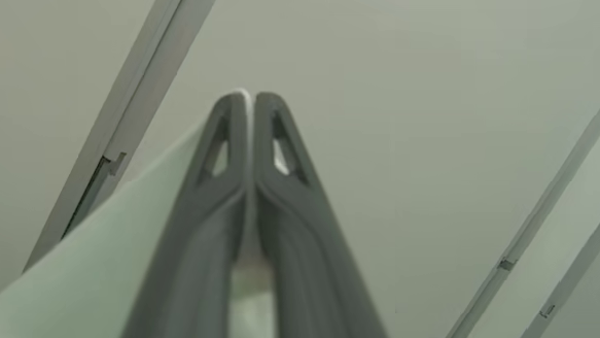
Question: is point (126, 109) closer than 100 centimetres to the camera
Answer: Yes

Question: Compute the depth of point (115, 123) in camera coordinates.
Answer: 59.6 centimetres

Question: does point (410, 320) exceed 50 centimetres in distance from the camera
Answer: Yes

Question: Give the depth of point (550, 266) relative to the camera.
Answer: 126.5 centimetres

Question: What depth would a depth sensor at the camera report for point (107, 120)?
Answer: 58.7 centimetres

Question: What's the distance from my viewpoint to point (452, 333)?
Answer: 131.2 centimetres

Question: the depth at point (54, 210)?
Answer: 61.0 centimetres

